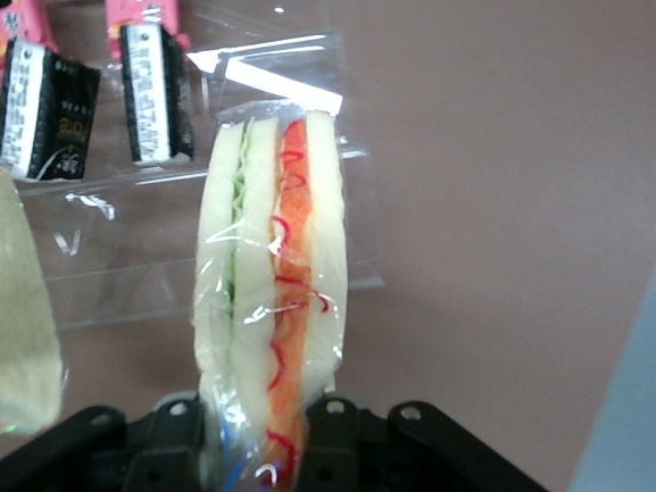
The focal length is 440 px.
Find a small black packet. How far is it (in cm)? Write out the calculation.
Pixel: (48, 89)
Opposite edges: (37, 179), (55, 53)
Apparent span = √((55 − 37)² + (179 − 53)²) = 127 px
Actual span ≈ 6.9 cm
Depth = focal length × actual span / apparent span = 440 × 6.9 / 127 = 23.9 cm
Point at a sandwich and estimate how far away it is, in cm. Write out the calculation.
Pixel: (271, 293)
Opposite edges: (194, 295), (344, 302)
Apparent span = √((344 − 194)² + (302 − 295)²) = 150 px
Actual span ≈ 4.6 cm
Depth = focal length × actual span / apparent span = 440 × 4.6 / 150 = 13.5 cm
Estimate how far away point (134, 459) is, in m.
0.084
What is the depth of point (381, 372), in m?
0.400
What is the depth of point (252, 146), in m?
0.166
